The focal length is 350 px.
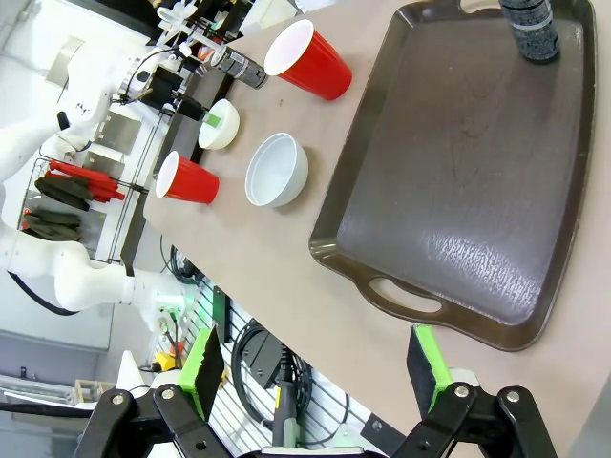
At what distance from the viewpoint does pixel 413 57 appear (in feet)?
1.33

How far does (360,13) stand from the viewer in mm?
512

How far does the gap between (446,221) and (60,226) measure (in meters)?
4.06

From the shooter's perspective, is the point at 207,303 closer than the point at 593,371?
No

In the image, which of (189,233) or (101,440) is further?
(189,233)

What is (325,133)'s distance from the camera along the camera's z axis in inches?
19.63

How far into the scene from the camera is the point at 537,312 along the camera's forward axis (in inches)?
9.51

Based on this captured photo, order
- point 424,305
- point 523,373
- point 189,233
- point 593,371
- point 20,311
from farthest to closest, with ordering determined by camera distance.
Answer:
point 20,311 > point 189,233 > point 424,305 > point 523,373 > point 593,371

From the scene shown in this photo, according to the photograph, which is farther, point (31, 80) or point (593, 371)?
point (31, 80)

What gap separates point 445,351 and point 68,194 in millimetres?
3918

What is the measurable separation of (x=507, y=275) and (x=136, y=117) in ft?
13.38

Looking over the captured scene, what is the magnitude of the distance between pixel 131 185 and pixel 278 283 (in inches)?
150.61

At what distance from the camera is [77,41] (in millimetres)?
2703

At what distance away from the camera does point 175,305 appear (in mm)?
937

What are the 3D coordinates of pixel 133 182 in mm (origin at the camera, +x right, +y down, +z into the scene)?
(-2080, -632, 3684)

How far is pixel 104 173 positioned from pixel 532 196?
4.11 meters

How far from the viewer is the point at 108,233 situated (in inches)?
146.70

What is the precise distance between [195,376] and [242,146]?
0.61 m

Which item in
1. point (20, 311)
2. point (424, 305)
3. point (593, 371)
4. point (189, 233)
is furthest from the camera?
point (20, 311)

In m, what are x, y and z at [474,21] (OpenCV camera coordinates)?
(0.208, -0.273, 0.346)

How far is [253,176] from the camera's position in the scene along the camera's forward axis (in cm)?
53.3

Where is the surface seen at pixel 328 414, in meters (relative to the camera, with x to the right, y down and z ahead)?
(0.032, 0.309, 0.548)

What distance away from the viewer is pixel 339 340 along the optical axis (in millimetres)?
392
